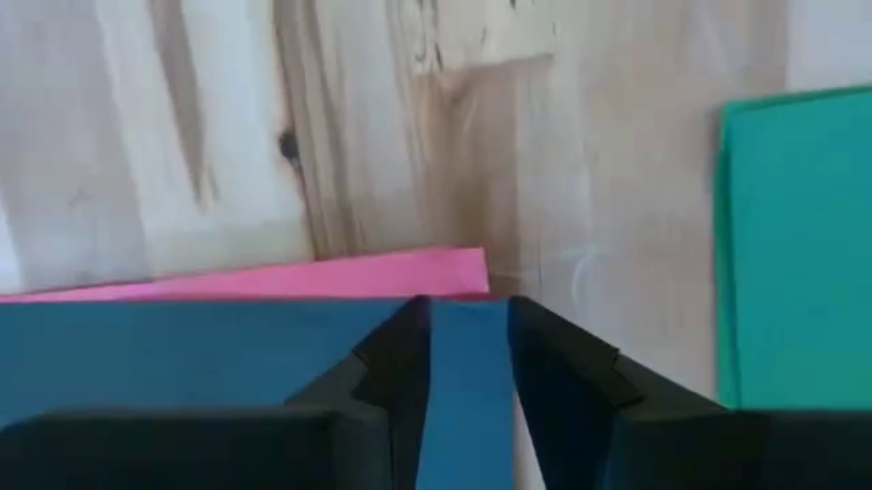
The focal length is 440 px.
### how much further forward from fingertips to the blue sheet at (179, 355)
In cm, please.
1.7 cm

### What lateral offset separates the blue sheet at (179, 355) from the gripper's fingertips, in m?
0.089 m left

